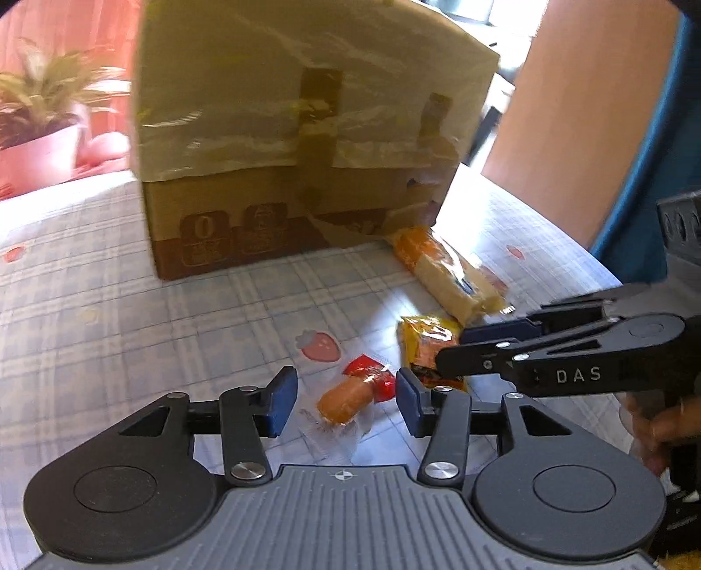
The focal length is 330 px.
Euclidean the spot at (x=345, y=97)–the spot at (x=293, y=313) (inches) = 6.0
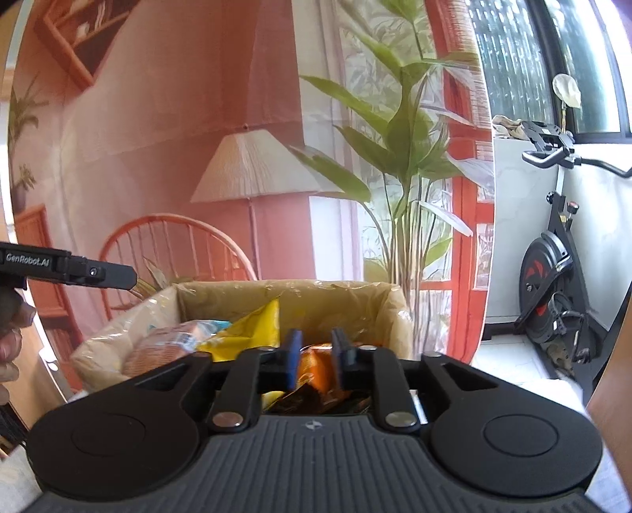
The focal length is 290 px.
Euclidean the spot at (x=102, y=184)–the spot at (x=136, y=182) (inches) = 3.8
